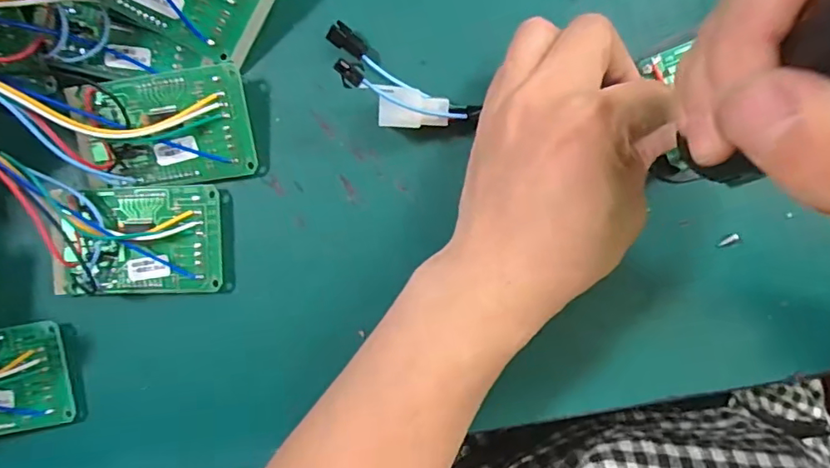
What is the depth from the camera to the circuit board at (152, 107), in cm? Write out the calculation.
Opposite edges: (78, 146), (250, 120)
Actual size across the line of sight ≈ 7.8 cm
Size in pixels = √((250 - 78)² + (146 - 120)²) = 174 px
Focal length ≈ 540 px
Distance = focal length · actual size / size in pixels = 540 · 7.8 / 174 = 24.2 cm
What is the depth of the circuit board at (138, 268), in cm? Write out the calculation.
Opposite edges: (53, 235), (223, 232)
Actual size across the line of sight ≈ 7.7 cm
Size in pixels = √((223 - 53)² + (235 - 232)²) = 170 px
Distance = focal length · actual size / size in pixels = 540 · 7.7 / 170 = 24.5 cm
